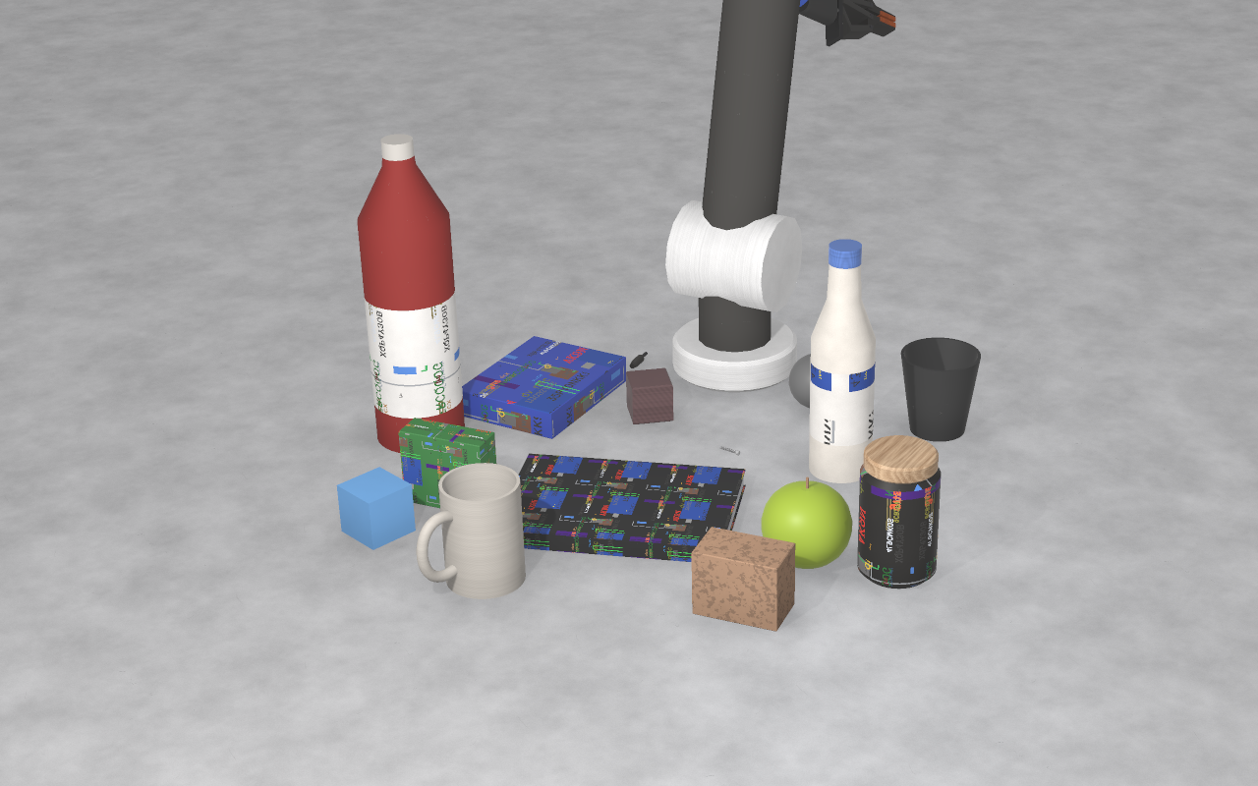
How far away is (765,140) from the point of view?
2006mm

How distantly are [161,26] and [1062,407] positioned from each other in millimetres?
1912

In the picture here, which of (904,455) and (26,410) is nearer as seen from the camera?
(904,455)

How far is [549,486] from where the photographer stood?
6.125 feet

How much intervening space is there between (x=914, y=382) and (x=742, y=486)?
20.3 cm

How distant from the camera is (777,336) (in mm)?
2109

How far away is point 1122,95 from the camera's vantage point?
9.489 feet

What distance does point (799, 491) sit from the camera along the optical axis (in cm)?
173.5

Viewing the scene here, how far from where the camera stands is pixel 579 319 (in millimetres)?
2245

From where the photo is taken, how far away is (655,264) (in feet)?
7.809

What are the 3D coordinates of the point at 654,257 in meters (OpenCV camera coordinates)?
(0.030, -0.162, 2.399)

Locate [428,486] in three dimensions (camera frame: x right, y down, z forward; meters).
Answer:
(-0.187, 0.088, 1.866)

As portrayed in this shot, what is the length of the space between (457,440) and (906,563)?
1.396ft

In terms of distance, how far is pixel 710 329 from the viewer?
81.84 inches

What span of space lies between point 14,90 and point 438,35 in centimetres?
67.2

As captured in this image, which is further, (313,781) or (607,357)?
(607,357)

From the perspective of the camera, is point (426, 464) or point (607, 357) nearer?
point (426, 464)
